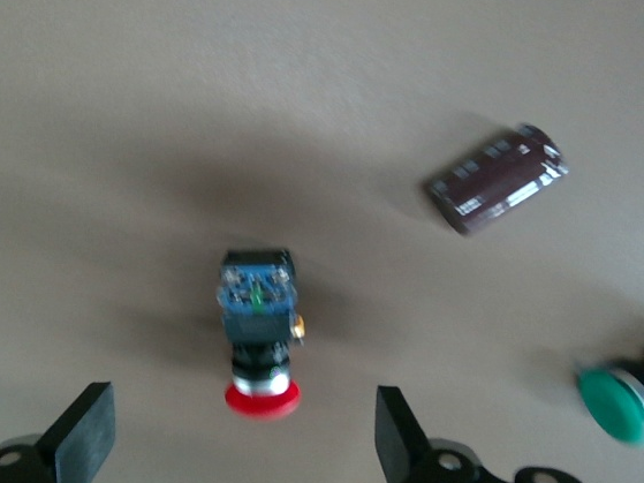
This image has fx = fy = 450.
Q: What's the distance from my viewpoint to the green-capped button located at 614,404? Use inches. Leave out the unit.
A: 9.1
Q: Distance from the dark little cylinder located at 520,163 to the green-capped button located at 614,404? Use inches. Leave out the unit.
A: 5.6
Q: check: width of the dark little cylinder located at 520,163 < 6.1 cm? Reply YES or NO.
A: YES
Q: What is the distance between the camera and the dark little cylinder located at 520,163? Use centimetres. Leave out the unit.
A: 19.6
